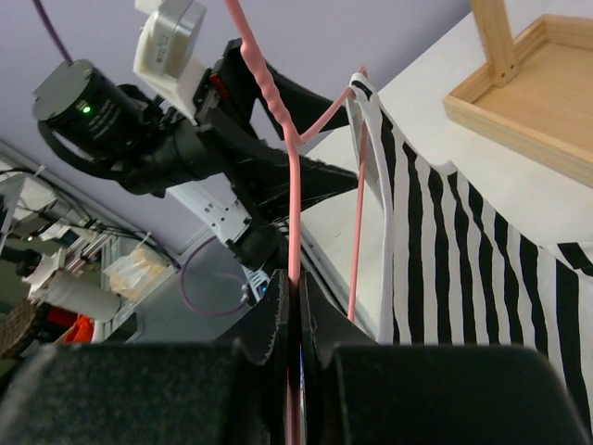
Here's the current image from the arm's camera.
If I'm looking through this camera, how far away is the spot at [275, 59]?
795 millimetres
Judging from the image, how far is the spot at [424, 154] from the spot at [93, 31]?
643 millimetres
How far is the spot at [521, 89] away from the spot at [11, 95]?
925 millimetres
How far away from the viewer does the spot at [93, 31] sit?
634 millimetres
